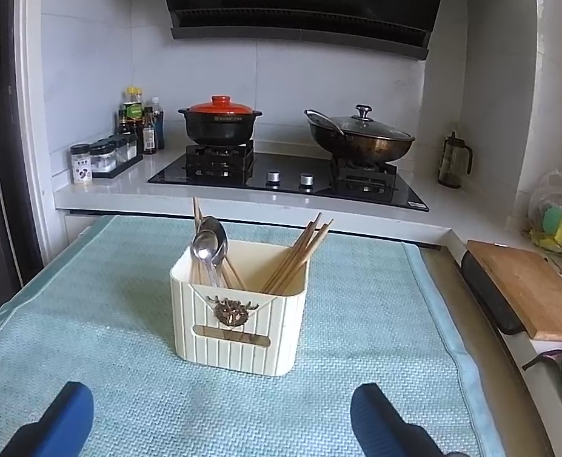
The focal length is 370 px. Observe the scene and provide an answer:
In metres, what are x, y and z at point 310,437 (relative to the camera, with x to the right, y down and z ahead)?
(0.040, 0.228, 0.367)

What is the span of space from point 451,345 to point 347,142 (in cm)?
61.3

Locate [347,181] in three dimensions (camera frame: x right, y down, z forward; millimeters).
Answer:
(193, -136, 1060)

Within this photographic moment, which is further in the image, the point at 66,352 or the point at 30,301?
the point at 30,301

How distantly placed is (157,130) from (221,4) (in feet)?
1.732

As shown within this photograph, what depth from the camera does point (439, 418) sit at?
404 mm

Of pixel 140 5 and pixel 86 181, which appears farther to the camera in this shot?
pixel 140 5

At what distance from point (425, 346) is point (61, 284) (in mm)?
635

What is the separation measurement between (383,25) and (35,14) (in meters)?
1.022

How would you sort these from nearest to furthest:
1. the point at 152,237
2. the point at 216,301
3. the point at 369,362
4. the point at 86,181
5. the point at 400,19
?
the point at 216,301 → the point at 369,362 → the point at 152,237 → the point at 86,181 → the point at 400,19

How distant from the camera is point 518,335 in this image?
491mm

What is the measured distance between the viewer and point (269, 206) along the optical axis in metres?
0.861

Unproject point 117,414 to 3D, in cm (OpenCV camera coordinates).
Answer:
(-18.4, 21.3, 36.0)

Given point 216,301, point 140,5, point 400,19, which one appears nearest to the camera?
point 216,301

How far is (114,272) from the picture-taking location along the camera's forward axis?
2.104 ft

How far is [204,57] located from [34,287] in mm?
1034

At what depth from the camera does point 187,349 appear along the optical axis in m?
0.450

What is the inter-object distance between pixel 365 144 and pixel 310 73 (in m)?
0.465

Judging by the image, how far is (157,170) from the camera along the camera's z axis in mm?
1073

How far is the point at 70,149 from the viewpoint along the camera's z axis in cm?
93.8

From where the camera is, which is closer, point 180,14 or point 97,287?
point 97,287

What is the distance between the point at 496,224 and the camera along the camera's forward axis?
92.6 cm

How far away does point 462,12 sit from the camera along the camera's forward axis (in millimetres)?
1130
